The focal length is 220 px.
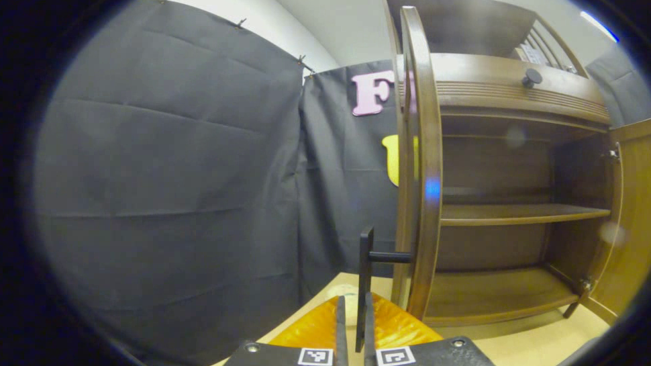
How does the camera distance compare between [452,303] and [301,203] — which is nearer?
[452,303]

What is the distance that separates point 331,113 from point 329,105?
0.080 meters

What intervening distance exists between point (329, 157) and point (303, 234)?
654 millimetres

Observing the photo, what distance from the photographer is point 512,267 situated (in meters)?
0.504

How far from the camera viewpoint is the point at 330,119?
1.483 meters

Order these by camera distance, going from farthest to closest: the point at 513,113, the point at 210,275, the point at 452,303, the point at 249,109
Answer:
1. the point at 249,109
2. the point at 210,275
3. the point at 452,303
4. the point at 513,113

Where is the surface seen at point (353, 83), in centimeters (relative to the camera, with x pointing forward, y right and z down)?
(137.2, 18.3, -80.4)

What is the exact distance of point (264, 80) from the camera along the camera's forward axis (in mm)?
1271

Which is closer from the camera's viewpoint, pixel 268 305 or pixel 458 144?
pixel 458 144

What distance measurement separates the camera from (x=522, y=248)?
0.490 meters

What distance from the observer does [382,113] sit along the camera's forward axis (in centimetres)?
130.2

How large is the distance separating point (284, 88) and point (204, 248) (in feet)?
4.361

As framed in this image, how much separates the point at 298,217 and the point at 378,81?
1.214 meters

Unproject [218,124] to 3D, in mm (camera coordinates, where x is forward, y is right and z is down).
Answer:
(988, -564, -342)

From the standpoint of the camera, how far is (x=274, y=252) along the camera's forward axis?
4.118 ft

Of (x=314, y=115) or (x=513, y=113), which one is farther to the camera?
(x=314, y=115)

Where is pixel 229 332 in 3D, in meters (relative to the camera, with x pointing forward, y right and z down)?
(0.795, -0.540, 0.896)

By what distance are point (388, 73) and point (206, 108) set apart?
1149 mm

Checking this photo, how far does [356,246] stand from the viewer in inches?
57.00

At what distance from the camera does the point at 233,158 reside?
1.072m

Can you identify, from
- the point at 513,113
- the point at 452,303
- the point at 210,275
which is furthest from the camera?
the point at 210,275

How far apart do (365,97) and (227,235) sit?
1.277 metres

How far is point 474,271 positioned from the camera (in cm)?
58.1
